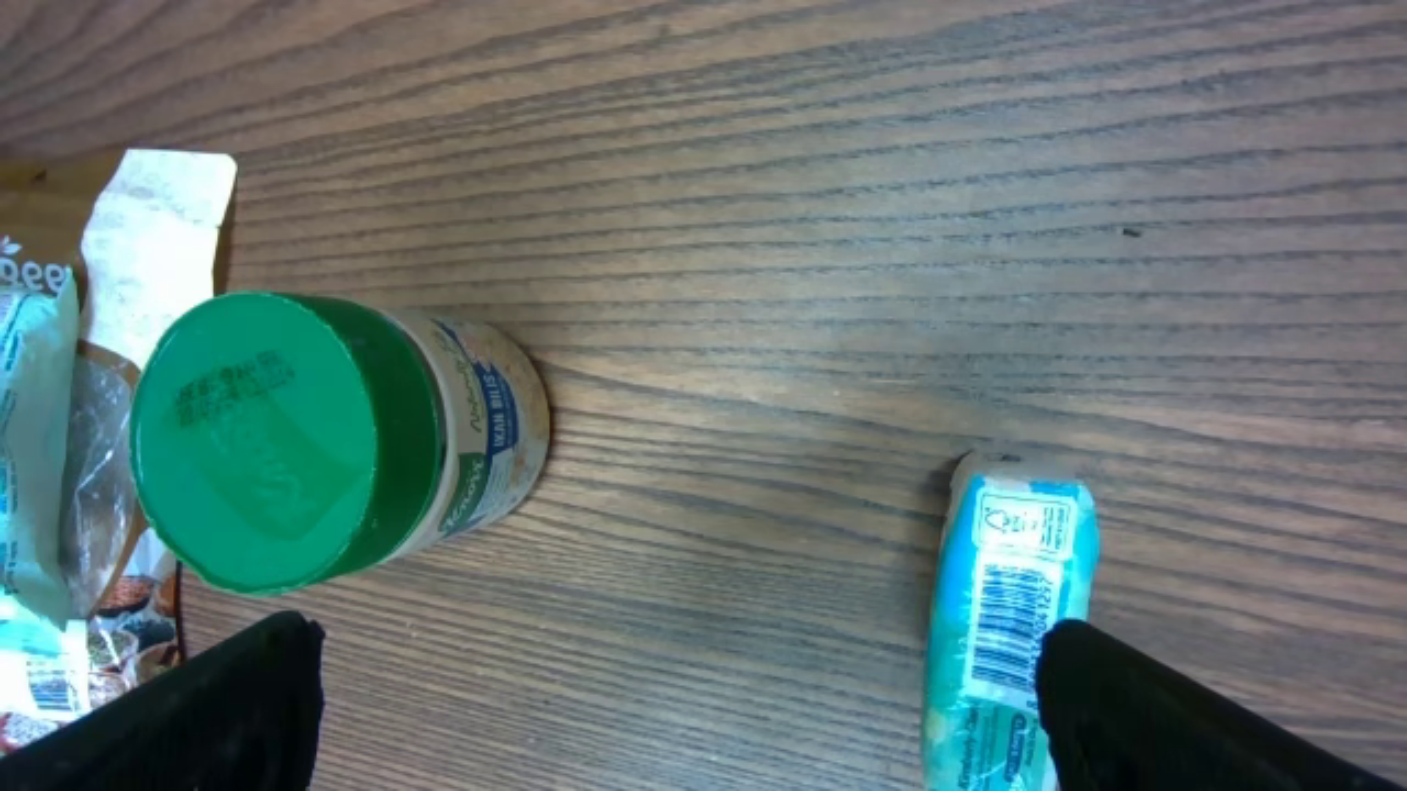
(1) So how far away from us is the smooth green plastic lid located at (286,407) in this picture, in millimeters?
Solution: 149 mm
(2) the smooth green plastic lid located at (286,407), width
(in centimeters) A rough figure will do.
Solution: 7 cm
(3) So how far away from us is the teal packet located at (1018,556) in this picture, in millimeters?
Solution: 145 mm
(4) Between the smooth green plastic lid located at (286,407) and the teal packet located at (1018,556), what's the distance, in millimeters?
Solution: 155 mm
